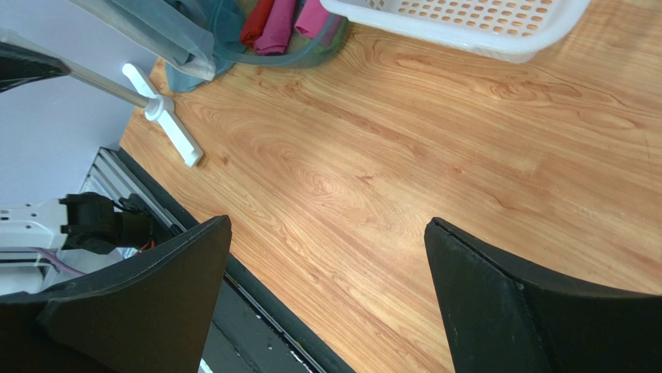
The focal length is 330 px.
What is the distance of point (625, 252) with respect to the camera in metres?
0.29

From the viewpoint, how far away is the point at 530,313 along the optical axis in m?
0.07

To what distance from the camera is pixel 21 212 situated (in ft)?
1.50

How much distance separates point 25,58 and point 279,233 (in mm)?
332

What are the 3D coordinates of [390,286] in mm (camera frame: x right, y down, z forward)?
(74, 117, 386)

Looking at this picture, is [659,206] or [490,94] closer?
[659,206]

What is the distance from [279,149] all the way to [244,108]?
117 mm

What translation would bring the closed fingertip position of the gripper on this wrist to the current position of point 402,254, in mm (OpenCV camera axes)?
(88, 63, 236)

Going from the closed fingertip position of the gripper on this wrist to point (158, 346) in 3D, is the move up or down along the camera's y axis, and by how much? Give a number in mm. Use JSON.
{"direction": "down", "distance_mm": 26}

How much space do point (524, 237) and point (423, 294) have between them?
4.69 inches

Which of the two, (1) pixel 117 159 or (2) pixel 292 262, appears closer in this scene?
(2) pixel 292 262

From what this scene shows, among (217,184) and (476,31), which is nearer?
(476,31)

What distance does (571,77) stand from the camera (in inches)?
12.96

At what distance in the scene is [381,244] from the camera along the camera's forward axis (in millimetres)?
400

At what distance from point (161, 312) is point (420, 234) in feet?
1.07

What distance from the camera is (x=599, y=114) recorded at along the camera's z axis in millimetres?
313

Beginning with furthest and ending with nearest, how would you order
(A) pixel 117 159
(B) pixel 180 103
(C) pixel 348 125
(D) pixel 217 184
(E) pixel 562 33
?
(A) pixel 117 159
(B) pixel 180 103
(D) pixel 217 184
(C) pixel 348 125
(E) pixel 562 33

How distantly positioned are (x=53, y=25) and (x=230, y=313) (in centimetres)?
63.7

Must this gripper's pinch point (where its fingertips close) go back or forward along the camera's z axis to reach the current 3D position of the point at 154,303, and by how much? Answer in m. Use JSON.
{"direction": "back", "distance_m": 0.063}

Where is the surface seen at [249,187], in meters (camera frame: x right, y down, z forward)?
(-0.122, 0.003, 0.527)

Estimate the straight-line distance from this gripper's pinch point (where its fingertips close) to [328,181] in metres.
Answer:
0.31

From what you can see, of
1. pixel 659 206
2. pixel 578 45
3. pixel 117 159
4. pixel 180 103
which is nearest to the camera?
pixel 659 206

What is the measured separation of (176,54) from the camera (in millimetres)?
522

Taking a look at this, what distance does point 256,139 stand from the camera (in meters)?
0.54

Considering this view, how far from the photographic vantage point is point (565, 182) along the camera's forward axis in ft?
1.04

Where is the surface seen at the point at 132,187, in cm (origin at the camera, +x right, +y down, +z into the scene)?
(-40.9, 0.4, 69.6)

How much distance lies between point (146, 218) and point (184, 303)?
0.58 m
